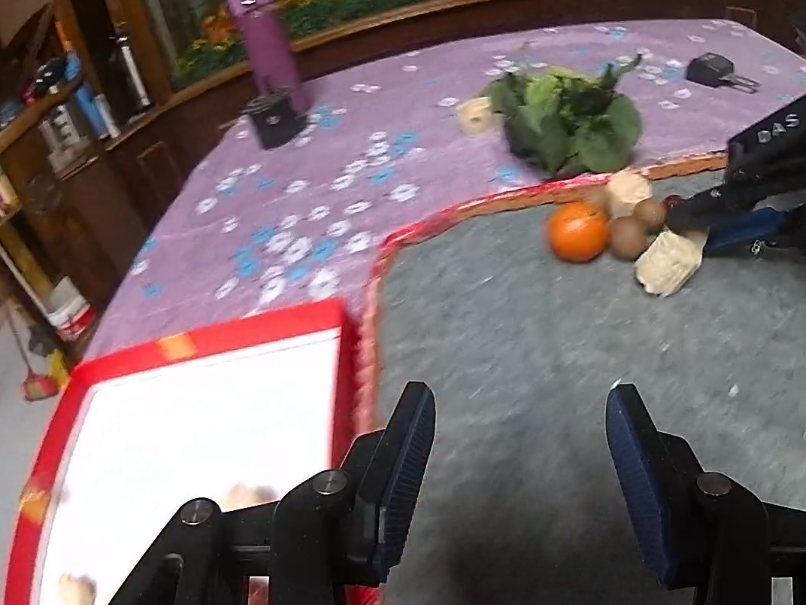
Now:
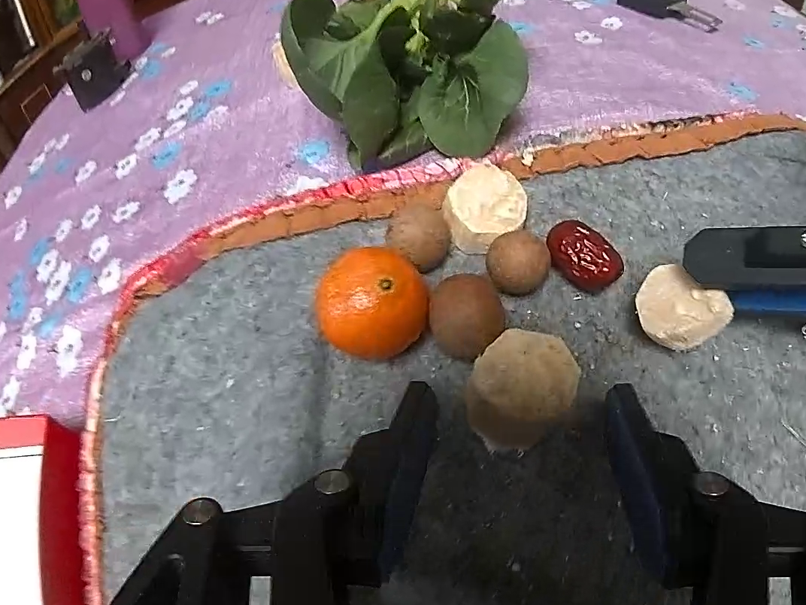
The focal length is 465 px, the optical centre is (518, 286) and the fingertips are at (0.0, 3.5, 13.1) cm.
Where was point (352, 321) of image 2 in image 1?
[572, 234]
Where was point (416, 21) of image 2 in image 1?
[565, 95]
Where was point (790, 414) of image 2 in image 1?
out of view
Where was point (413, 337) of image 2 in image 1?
[600, 249]
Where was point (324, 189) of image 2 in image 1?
[529, 188]
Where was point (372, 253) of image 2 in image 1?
[579, 202]
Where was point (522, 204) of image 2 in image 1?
[648, 189]
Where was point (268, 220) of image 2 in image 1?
[497, 201]
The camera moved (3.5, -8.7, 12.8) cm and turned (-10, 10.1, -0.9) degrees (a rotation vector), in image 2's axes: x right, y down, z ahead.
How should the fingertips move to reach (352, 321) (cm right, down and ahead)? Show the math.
Match in image 1: (572, 234)
Lens distortion: small
With the camera's turn undone = (572, 234) rotated by (10, -10.1, 0.9) degrees = (491, 150)
Disparity in y = 150 - 321 = -171 px
Pixels from centre = 150 - 286 = -136 px
Depth = (focal length * move down - pixels from centre * move ahead) / disparity = (465 * (-8.7) - (-136) * 12.8) / (-171) = (-4045.5 - (-1740.8)) / (-171) = -2304.7 / (-171) = 13.5 cm
Right of the camera ≈ -5.1 cm
Down from the camera ≈ 1.1 cm
From the fingertips = (right, down, depth) - fingertips = (-5.1, 1.1, 13.5) - (0.0, 3.5, 13.1) = (-5.1, -2.4, 0.4) cm
Between the fingers? no
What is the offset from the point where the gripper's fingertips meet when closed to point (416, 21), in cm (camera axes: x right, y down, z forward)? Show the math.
Match in image 1: (565, 95)
Lens distortion: too large to triangulate
Estimated depth ≈ 19.3 cm
Right of the camera ≈ -4.9 cm
Down from the camera ≈ -12.7 cm
From the fingertips = (right, down, depth) - fingertips = (-4.9, -12.7, 19.3) - (0.0, 3.5, 13.1) = (-4.9, -16.2, 6.2) cm
Between the fingers? no
